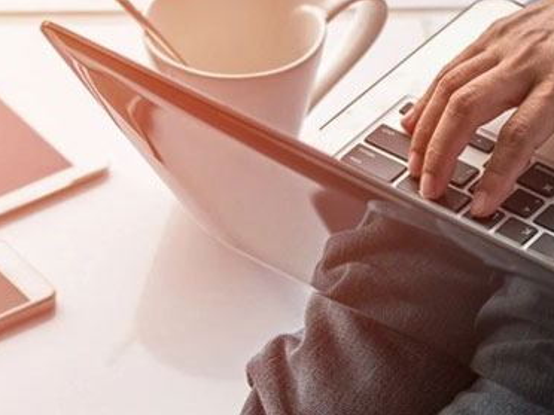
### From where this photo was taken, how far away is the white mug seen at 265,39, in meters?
1.305

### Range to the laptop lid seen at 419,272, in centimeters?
101.1

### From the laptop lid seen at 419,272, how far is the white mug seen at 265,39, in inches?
12.7

